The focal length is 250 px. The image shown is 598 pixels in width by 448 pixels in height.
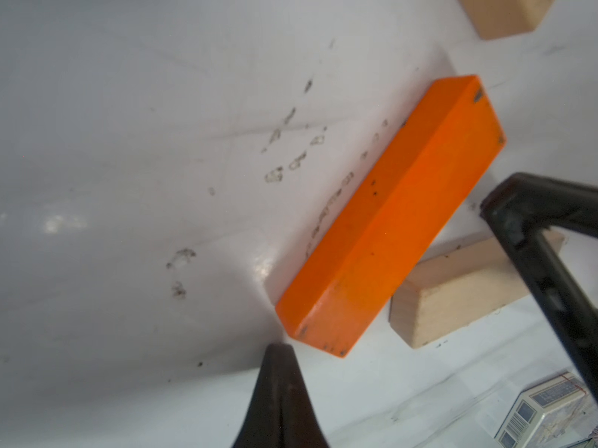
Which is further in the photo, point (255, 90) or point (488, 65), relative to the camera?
point (488, 65)

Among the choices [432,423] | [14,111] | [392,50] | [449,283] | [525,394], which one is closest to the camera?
[14,111]

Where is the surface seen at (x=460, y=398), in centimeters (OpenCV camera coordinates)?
(11.4, 11.6, 19.2)

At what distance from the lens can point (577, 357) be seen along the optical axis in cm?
9.1

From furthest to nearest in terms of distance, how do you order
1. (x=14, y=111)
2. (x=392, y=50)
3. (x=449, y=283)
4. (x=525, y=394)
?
(x=525, y=394), (x=449, y=283), (x=392, y=50), (x=14, y=111)

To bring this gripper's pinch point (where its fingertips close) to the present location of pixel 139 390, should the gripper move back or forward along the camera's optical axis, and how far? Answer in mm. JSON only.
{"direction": "back", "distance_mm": 17}

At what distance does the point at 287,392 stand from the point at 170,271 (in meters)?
0.046

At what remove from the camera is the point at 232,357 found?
0.296 feet

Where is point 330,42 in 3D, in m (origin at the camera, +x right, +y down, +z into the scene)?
(0.008, -0.043, 0.063)

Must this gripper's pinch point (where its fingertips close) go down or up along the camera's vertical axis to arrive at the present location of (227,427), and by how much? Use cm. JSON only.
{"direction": "down", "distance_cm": 3.0}

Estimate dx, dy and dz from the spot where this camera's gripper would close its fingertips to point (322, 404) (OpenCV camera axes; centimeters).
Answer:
(1.8, 3.3, 2.8)

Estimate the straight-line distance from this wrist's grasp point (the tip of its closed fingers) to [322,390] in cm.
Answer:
3.8

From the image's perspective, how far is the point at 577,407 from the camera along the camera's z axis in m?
0.264

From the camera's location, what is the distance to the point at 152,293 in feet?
0.227

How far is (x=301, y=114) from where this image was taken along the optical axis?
0.221 feet

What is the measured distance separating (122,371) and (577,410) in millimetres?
394

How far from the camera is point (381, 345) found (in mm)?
126

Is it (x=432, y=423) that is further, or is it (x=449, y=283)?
(x=432, y=423)

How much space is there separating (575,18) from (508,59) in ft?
0.107

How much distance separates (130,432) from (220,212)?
0.265 feet

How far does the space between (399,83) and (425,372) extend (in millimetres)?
149

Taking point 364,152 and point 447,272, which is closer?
point 364,152

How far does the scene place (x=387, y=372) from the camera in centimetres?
13.7

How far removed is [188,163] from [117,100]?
18mm

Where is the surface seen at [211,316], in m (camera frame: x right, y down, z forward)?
(-0.029, 0.028, 0.080)

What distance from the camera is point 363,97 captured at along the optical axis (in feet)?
0.239

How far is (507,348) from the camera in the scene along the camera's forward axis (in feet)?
0.631
